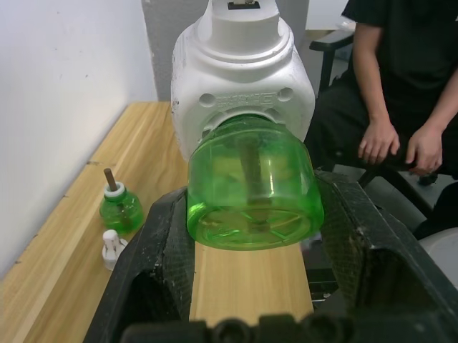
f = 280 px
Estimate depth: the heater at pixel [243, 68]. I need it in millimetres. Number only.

89

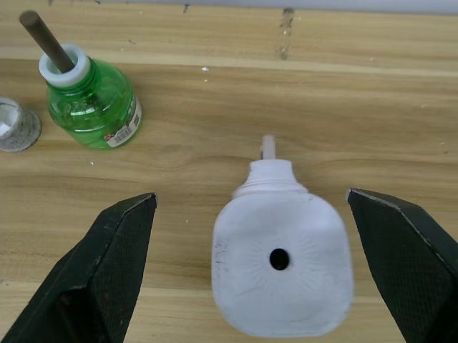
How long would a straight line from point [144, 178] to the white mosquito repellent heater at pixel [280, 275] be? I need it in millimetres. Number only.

96

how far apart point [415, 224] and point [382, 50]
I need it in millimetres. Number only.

172

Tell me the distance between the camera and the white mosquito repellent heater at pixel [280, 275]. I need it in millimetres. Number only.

99

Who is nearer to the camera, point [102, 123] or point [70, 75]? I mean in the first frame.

point [70, 75]

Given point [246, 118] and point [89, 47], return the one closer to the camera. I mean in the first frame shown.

point [246, 118]

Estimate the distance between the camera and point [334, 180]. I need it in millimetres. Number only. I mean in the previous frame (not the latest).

82

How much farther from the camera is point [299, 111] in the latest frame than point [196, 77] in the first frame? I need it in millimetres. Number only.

85

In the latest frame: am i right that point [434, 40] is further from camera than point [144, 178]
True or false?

True.

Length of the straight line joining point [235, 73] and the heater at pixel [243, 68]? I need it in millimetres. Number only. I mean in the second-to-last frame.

3

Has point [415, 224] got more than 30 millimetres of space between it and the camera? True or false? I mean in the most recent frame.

True.

